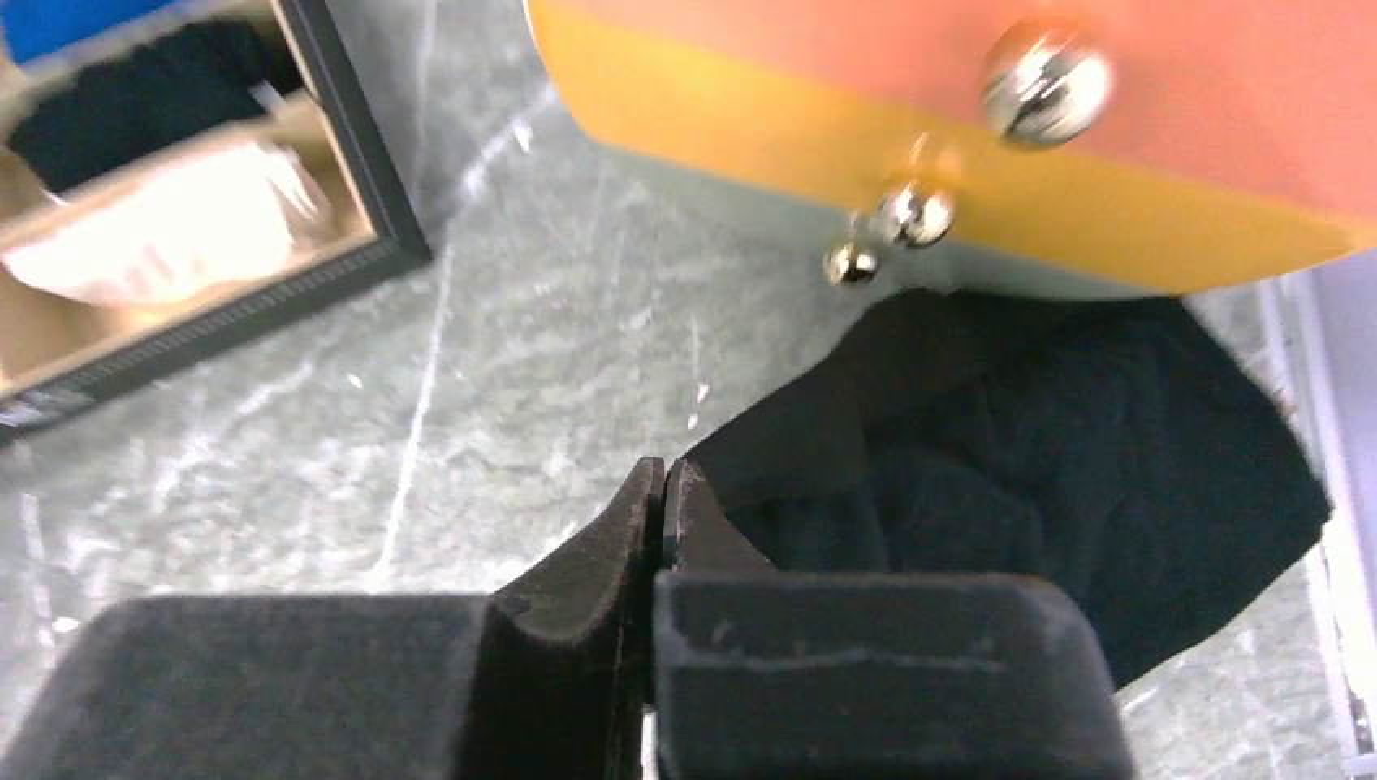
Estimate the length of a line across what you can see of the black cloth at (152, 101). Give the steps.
Actual span ≈ 4.3 cm
Endpoints: (132, 50), (169, 144)
Span in the image = √((169 − 132)² + (144 − 50)²) = 101 px
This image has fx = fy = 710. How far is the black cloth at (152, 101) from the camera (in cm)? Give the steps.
Depth = focal length × actual span ÷ span in the image = 710 × 4.3 ÷ 101 = 30.2 cm
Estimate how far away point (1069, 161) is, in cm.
16.3
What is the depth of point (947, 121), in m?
0.160
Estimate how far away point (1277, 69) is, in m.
0.116
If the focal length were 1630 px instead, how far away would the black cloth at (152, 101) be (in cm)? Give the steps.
Depth = focal length × actual span ÷ span in the image = 1630 × 4.3 ÷ 101 = 69.4 cm
